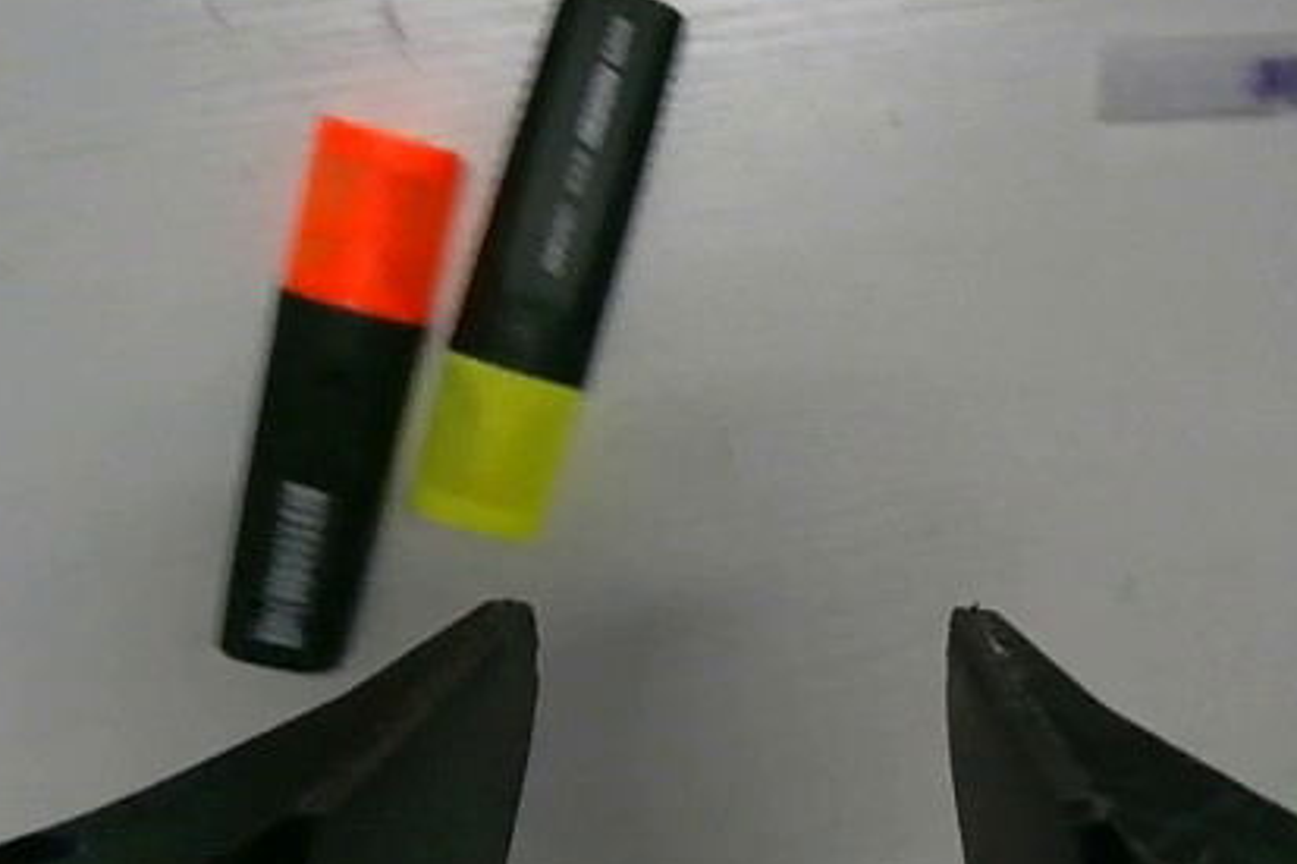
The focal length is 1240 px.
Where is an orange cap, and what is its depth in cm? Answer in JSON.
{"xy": [375, 215], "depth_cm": 22.1}
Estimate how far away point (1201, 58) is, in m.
0.25
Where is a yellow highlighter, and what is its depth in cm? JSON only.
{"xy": [535, 306], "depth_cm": 23.0}
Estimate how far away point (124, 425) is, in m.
0.23
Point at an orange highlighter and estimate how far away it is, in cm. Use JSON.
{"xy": [353, 306], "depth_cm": 22.3}
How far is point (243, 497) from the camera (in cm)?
23.3
